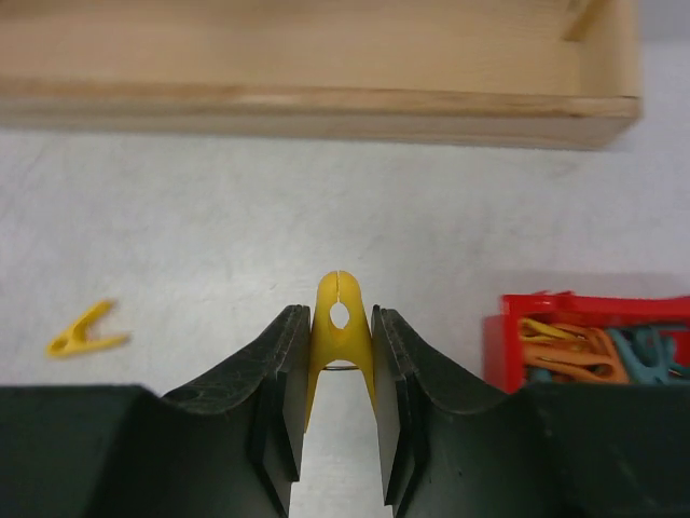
Question: What distance separates the point at (262, 55) from the camera? (in centimeters) Tell me briefly.
Answer: 35.8 centimetres or so.

Question: Tell me the distance between the camera and the point at (35, 283). (in centimeters) Answer in a sentence.
Answer: The depth is 33.2 centimetres.

Question: Tell me how far into the scene the point at (561, 111) sits, measured from the camera. (in centimeters) Tell me briefly.
Answer: Somewhere near 29.1 centimetres.

Question: camera to the point at (665, 75) distance pls
(in centimeters) Tell me briefly.
Answer: 35.0 centimetres, roughly.

Question: How far away from the viewer does the point at (601, 26) sit? (in centimeters) Tell me briefly.
Answer: About 32.1 centimetres.

Question: Tell me how far it is between the point at (471, 357) and the point at (262, 55). (in centimeters) Tell me briefly.
Answer: 29.8 centimetres

Question: How far back from the lens is the point at (33, 171)? (in centimeters) Answer in a sentence.
Answer: The camera is 35.0 centimetres from the point at (33, 171).

